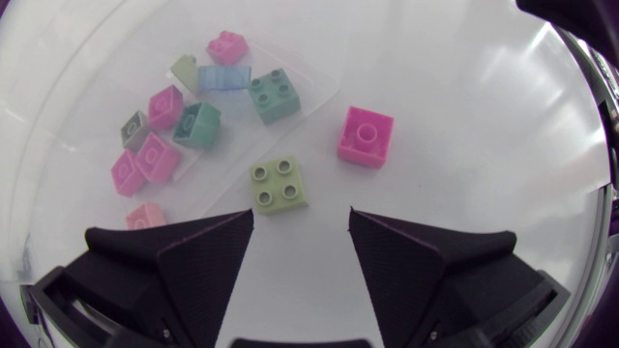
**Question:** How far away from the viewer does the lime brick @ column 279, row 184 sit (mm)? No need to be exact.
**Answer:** The lime brick @ column 279, row 184 sits about 134 millimetres away.

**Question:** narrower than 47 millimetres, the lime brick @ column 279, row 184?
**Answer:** Yes

